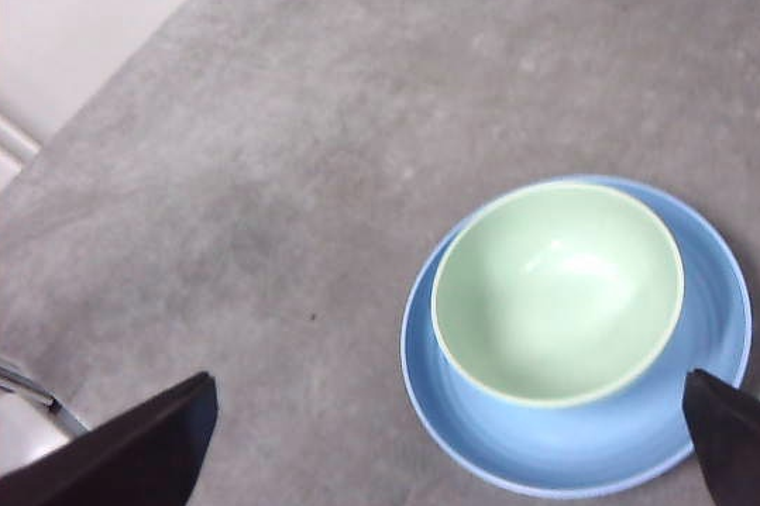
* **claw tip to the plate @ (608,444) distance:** 0.247 m.
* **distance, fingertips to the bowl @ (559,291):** 0.284 m.
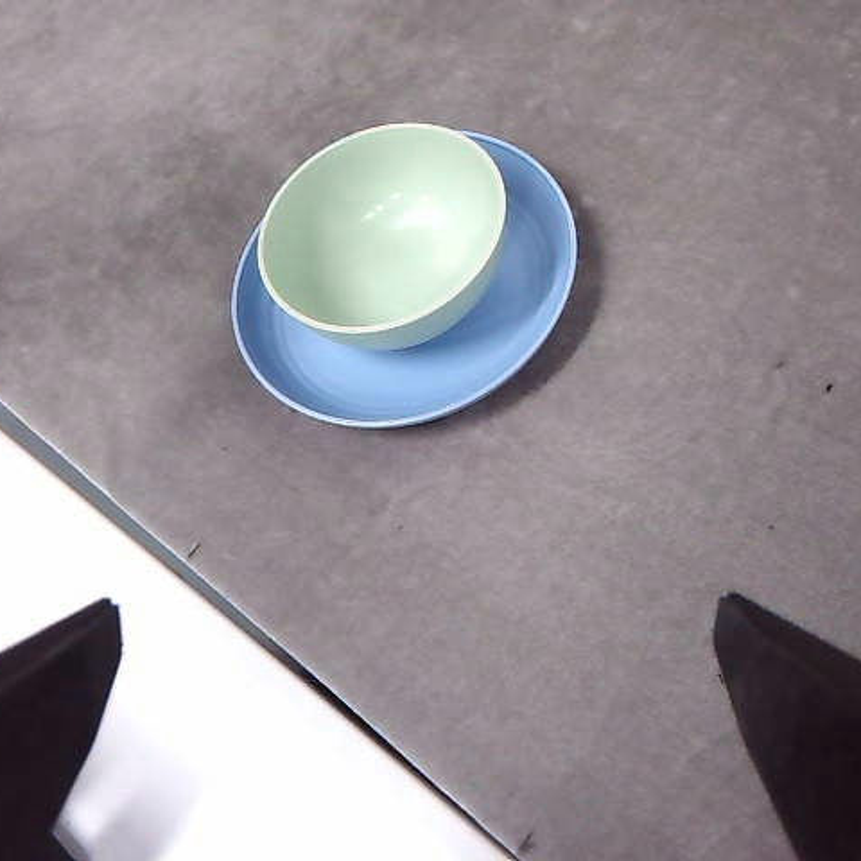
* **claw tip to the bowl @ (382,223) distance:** 0.384 m.
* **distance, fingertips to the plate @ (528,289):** 0.343 m.
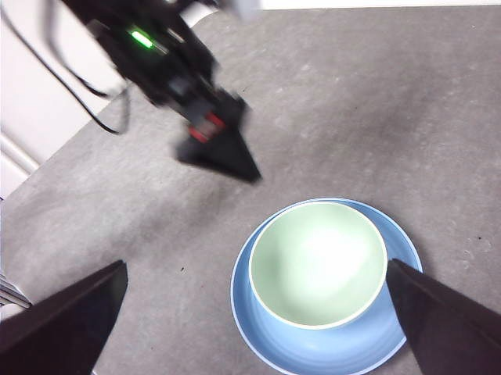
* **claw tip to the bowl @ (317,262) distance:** 0.290 m.
